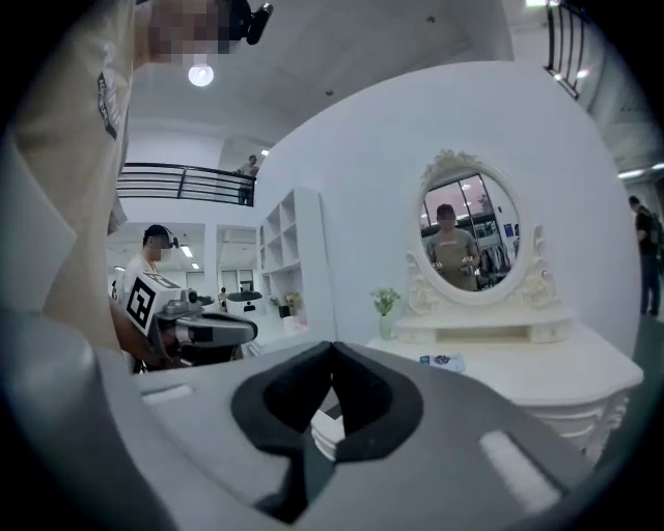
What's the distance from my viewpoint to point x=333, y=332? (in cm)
125.1 cm.
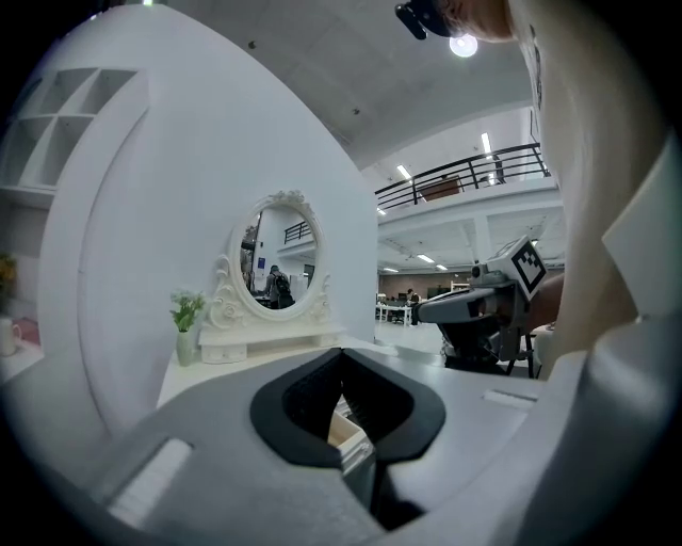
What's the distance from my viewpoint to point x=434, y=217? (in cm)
286.3 cm.
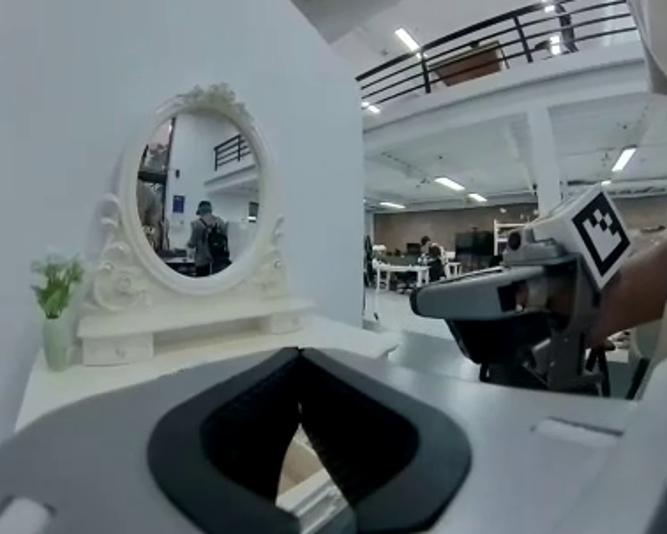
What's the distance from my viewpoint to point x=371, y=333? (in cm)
101.2 cm.
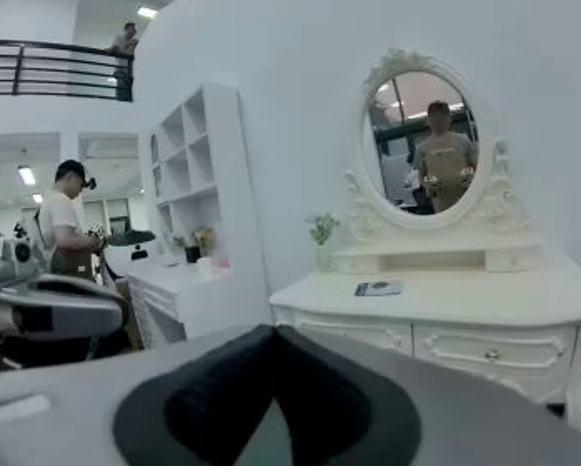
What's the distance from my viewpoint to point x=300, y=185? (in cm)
134.8 cm.
